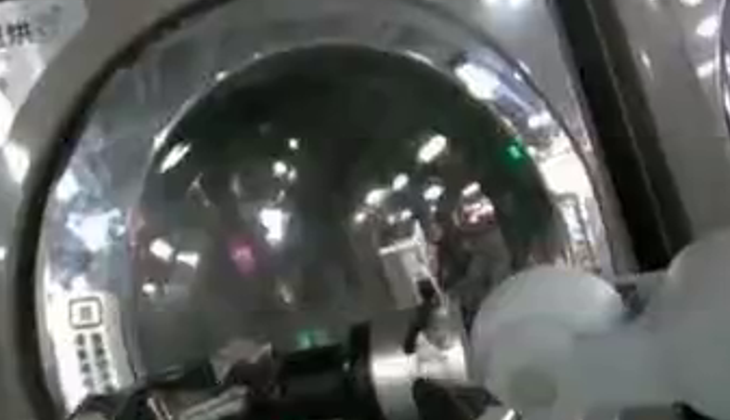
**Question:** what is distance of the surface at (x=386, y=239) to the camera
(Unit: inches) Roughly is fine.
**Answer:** Roughly 28 in.

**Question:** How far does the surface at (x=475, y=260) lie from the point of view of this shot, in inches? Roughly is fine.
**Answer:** Roughly 29 in.

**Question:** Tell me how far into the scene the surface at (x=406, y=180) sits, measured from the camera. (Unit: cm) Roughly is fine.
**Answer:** Roughly 72 cm.

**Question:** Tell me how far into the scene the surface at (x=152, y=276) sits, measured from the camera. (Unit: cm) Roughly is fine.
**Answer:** Roughly 60 cm.

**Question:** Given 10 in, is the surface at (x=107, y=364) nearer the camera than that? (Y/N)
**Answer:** N.

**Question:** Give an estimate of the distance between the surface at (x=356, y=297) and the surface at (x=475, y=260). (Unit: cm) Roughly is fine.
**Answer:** Roughly 13 cm.

